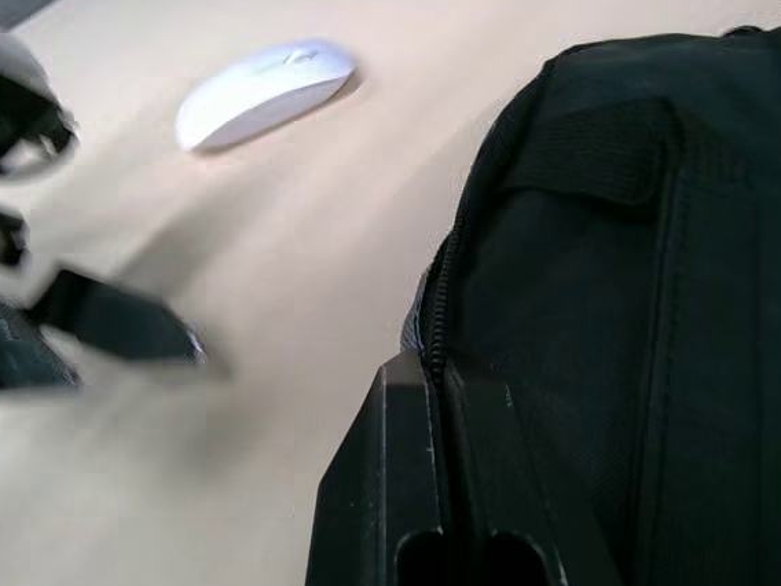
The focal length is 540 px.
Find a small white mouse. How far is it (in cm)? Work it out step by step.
Location: (286, 79)
Endpoints: (176, 131), (343, 52)
Apparent size = √((343 - 176)² + (131 - 52)²) = 185 px
Actual size ≈ 10.9 cm
Distance = focal length × actual size / apparent size = 540 × 10.9 / 185 = 31.8 cm
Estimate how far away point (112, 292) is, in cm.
21.4
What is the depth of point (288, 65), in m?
0.31
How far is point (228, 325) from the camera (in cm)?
22.4
